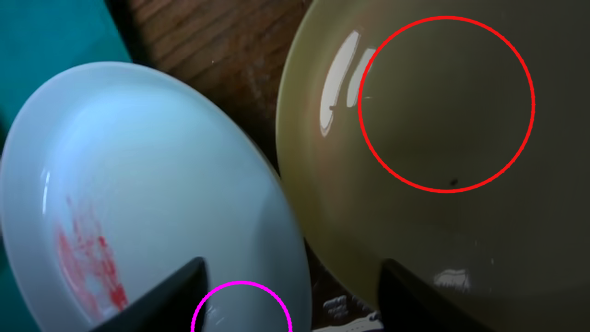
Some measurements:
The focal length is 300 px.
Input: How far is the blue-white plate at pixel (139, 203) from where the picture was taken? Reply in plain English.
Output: Maybe 16.3 cm.
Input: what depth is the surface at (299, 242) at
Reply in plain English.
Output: Looks like 13.3 cm.
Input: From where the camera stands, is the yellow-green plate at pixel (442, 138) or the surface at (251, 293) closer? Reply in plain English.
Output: The yellow-green plate at pixel (442, 138) is closest.
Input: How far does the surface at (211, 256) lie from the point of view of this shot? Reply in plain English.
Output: Roughly 15.8 cm.
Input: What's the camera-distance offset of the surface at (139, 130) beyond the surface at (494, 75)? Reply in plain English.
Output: Around 2.3 cm deeper.
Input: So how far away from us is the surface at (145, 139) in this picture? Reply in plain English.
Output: Depth: 15.1 cm.
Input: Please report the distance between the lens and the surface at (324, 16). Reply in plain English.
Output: It's roughly 12.5 cm from the lens.
